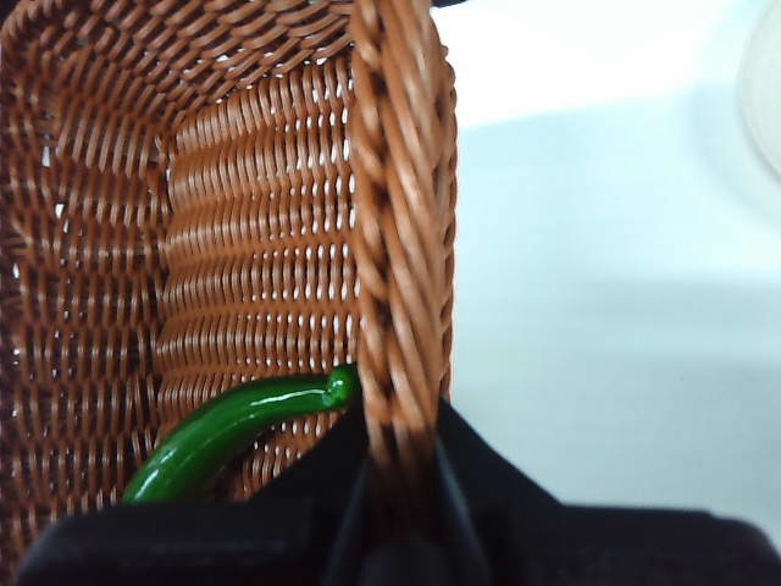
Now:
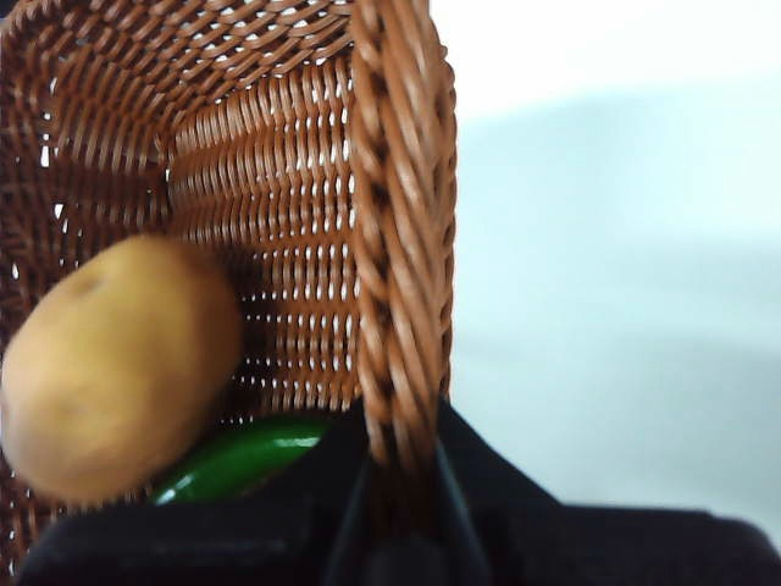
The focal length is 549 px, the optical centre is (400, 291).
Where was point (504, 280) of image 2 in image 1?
hidden
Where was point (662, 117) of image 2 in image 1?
hidden
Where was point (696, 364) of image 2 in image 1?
hidden
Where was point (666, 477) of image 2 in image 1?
hidden
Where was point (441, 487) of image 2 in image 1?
on the gripper
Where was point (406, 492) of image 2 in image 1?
on the gripper
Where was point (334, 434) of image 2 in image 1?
on the gripper
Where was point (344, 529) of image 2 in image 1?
on the gripper
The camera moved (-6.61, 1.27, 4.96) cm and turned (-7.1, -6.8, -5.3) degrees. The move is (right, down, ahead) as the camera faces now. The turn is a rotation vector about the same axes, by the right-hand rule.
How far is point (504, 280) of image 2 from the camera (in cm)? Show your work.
Match in image 1: hidden, so can't triangulate
Estimated depth ≈ 31.1 cm
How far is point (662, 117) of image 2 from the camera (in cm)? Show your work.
Match in image 1: hidden, so can't triangulate
Estimated depth ≈ 29.3 cm
